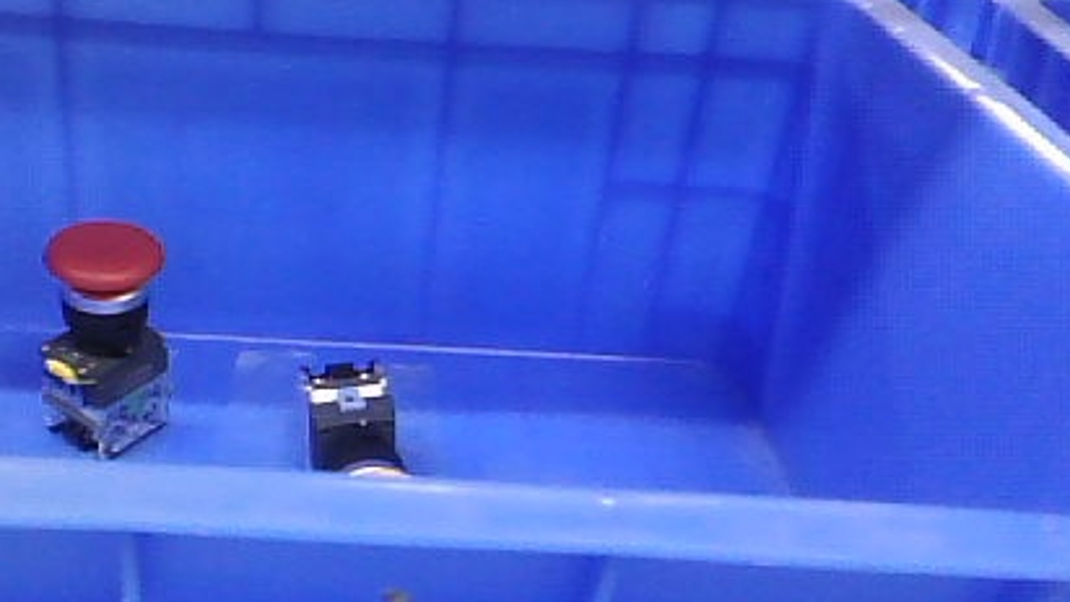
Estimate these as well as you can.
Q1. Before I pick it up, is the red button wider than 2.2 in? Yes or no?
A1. No.

